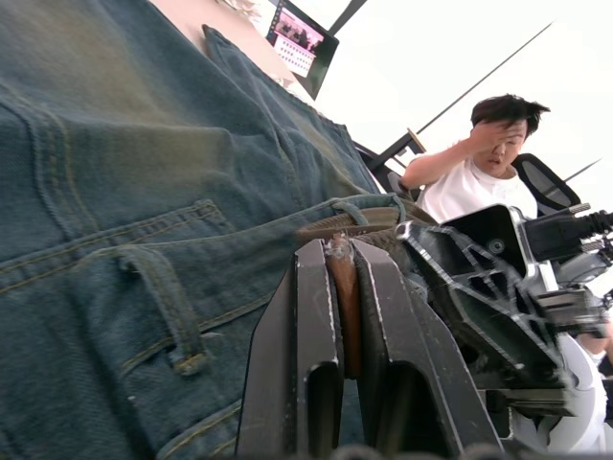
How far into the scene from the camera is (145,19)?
31.7 centimetres

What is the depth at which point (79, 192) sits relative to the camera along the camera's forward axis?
6.20 inches

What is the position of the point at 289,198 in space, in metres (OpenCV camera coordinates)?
(-0.013, -0.024, 0.296)

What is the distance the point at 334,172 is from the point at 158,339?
12.53 inches

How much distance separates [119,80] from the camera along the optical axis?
9.26 inches

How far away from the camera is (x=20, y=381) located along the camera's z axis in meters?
0.100

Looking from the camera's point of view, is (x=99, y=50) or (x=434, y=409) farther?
(x=99, y=50)

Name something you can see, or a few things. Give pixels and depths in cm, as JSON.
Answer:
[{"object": "seated person", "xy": [474, 169], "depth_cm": 98.6}]

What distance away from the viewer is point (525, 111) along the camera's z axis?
3.156 ft

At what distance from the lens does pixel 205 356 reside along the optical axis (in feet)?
0.452

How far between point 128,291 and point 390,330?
0.339 ft

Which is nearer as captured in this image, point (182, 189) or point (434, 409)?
point (434, 409)

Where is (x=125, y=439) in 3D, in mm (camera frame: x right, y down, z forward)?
(-53, 61, 109)

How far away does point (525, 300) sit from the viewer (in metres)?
0.131

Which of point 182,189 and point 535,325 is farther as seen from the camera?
point 182,189

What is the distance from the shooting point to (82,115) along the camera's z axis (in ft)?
0.609

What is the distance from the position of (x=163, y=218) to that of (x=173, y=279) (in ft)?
0.139

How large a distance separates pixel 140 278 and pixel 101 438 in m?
0.053
